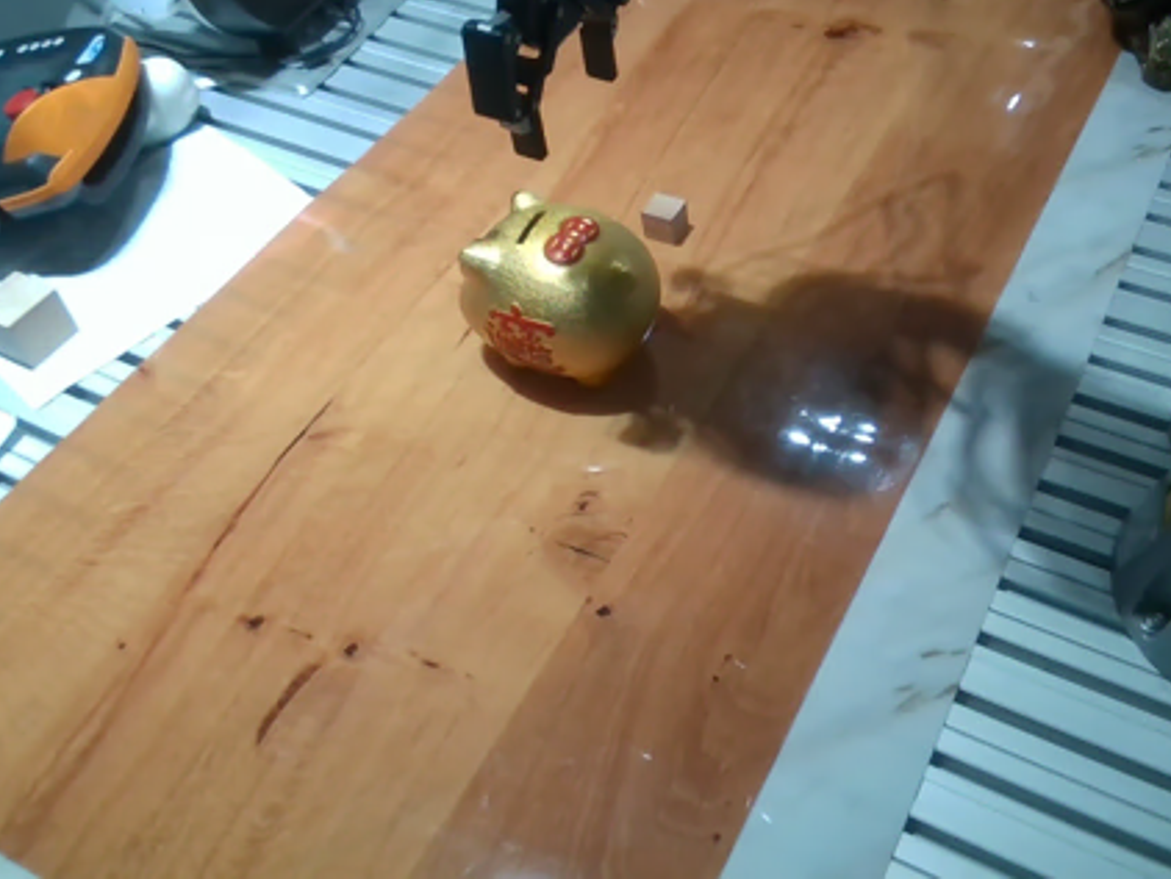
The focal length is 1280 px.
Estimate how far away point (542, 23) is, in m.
0.756
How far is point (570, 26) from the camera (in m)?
0.786
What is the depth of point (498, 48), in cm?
72.3
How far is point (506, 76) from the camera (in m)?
0.737
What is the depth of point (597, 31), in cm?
83.5
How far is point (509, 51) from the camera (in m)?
0.732
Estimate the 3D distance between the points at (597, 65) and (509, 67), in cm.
12.8
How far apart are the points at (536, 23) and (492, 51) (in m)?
0.040
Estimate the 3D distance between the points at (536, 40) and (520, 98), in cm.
3.6
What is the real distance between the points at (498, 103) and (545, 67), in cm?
3.6
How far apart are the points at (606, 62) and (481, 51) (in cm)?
13.5
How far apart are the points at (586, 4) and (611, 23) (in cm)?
4.9
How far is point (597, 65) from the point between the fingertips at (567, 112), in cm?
4.3
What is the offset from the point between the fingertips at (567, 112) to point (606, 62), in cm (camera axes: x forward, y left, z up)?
1.2, -2.4, 3.6
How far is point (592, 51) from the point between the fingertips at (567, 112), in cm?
4.7
